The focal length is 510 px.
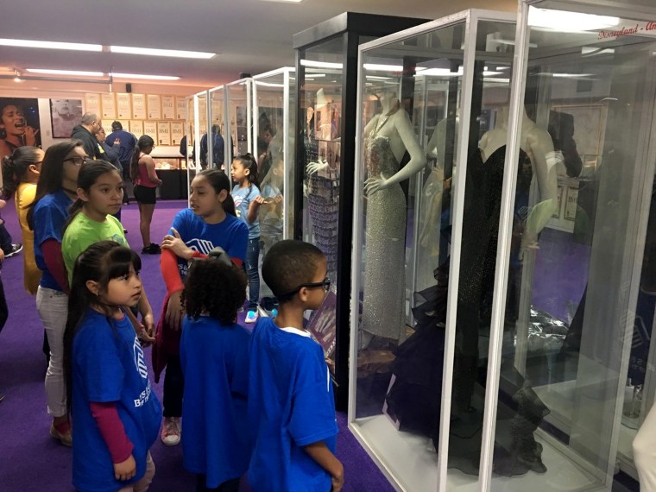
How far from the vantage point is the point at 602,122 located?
1.90 metres

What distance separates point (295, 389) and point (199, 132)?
6739 mm

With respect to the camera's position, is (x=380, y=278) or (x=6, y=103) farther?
(x=6, y=103)

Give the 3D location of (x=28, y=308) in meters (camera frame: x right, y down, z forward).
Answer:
(-2.65, 0.55, 4.53)

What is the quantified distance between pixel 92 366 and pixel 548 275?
170cm

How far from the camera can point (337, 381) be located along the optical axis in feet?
9.36

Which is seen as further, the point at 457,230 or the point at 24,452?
the point at 24,452

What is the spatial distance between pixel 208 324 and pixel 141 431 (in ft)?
1.42

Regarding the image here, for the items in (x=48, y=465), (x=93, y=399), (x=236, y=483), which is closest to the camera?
(x=93, y=399)

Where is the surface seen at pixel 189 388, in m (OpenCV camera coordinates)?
(-0.49, 0.51, 1.82)

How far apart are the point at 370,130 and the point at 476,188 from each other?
77 centimetres

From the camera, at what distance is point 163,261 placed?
2.23 meters

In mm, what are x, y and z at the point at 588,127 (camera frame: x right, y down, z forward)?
(946, -431, 1867)

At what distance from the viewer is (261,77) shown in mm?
4133

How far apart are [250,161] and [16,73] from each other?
8510 millimetres

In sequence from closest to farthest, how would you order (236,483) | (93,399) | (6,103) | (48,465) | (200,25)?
(93,399), (236,483), (48,465), (200,25), (6,103)

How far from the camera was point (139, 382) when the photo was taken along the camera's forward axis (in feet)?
5.73

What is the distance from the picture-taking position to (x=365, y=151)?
8.36 ft

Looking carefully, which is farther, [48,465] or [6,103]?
[6,103]

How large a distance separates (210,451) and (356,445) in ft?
3.39

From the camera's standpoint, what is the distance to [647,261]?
2.02 meters

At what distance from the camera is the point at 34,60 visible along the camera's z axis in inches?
326

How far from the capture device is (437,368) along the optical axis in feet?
7.32
